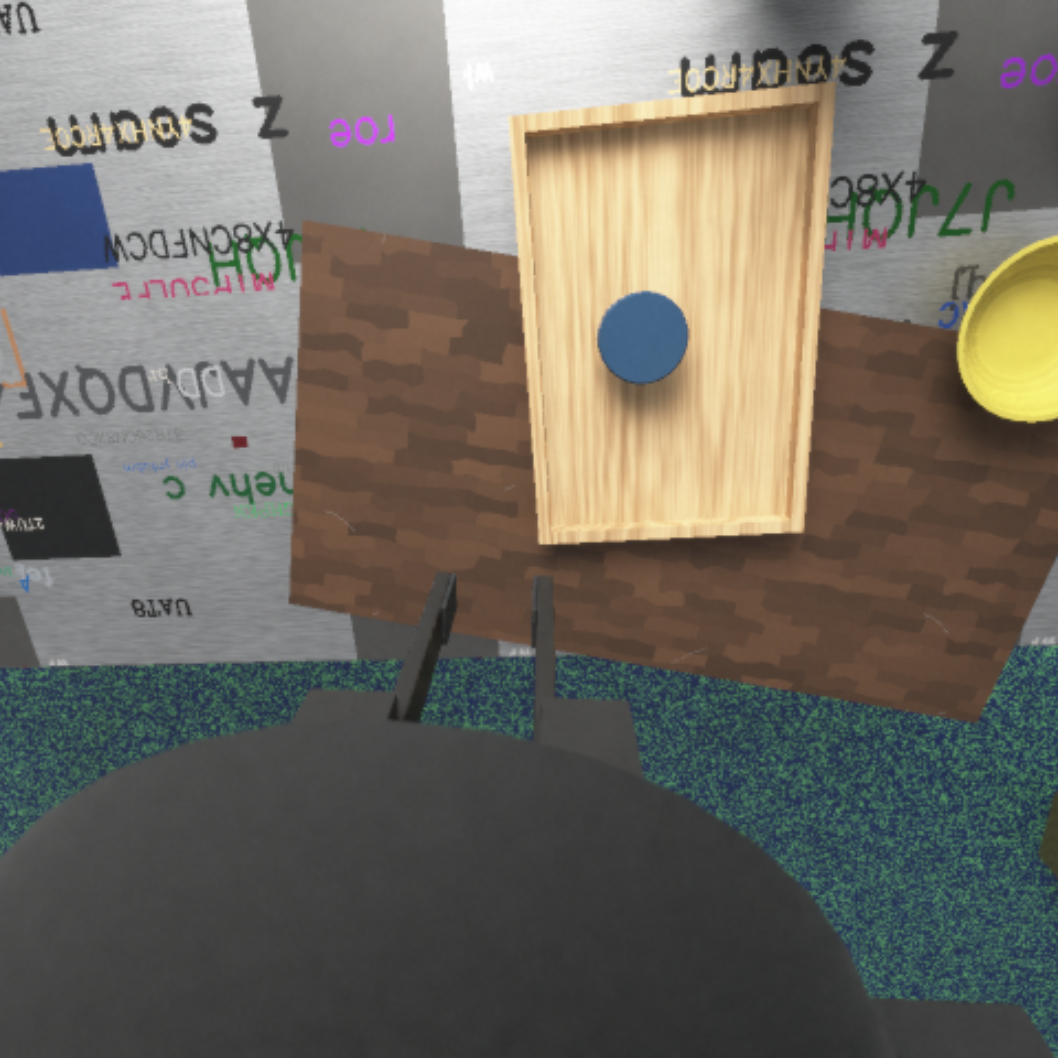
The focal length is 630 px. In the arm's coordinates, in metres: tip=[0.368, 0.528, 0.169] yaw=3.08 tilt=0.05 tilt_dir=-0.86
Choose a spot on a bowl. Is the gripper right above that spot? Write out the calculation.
Bowl: pixel (1054, 327)
Going straight down, the gripper lands at: (537, 429)
Offset right in the image ≈ 0.274 m
Offset up in the image ≈ 0.063 m
Image right, in the arm's axes = (cos(yaw), sin(yaw)) = (cos(3.08), sin(3.08)) = (-0.998, 0.062)
Image up, in the arm's axes = (-sin(yaw), cos(yaw)) = (-0.062, -0.998)
Move = offset right × image right + offset up × image up = 0.274 × (-0.998, 0.062) + 0.063 × (-0.062, -0.998) = (-0.277, -0.046) m
New position = tip + move = (0.368, 0.528) + (-0.277, -0.046) = (0.091, 0.482) m
Length of the move = √((-0.277)² + (-0.046)²) = 0.281 m
Lined up (within 0.02 m)? 0.281 ≥ 0.02, so no
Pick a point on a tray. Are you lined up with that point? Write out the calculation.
Tray: pixel (739, 283)
Going straight down, the gripper lands at: (537, 429)
Offset right in the image ≈ 0.106 m
Offset up in the image ≈ 0.081 m
Image right, in the arm's axes = (cos(yaw), sin(yaw)) = (cos(3.08), sin(3.08)) = (-0.998, 0.062)
Image up, in the arm's axes = (-sin(yaw), cos(yaw)) = (-0.062, -0.998)
Move = offset right × image right + offset up × image up = 0.106 × (-0.998, 0.062) + 0.081 × (-0.062, -0.998) = (-0.111, -0.074) m
New position = tip + move = (0.368, 0.528) + (-0.111, -0.074) = (0.257, 0.454) m
Length of the move = √((-0.111)² + (-0.074)²) = 0.133 m
Lined up (within 0.02 m)? 0.133 ≥ 0.02, so no
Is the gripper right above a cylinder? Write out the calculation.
Cylinder: pixel (642, 338)
Going straight down, the gripper lands at: (537, 429)
Offset right in the image ≈ 0.054 m
Offset up in the image ≈ 0.051 m
Image right, in the arm's axes = (cos(yaw), sin(yaw)) = (cos(3.08), sin(3.08)) = (-0.998, 0.062)
Image up, in the arm's axes = (-sin(yaw), cos(yaw)) = (-0.062, -0.998)
Move = offset right × image right + offset up × image up = 0.054 × (-0.998, 0.062) + 0.051 × (-0.062, -0.998) = (-0.057, -0.048) m
New position = tip + move = (0.368, 0.528) + (-0.057, -0.048) = (0.311, 0.480) m
Length of the move = √((-0.057)² + (-0.048)²) = 0.075 m
Lined up (within 0.02 m)? 0.075 ≥ 0.02, so no
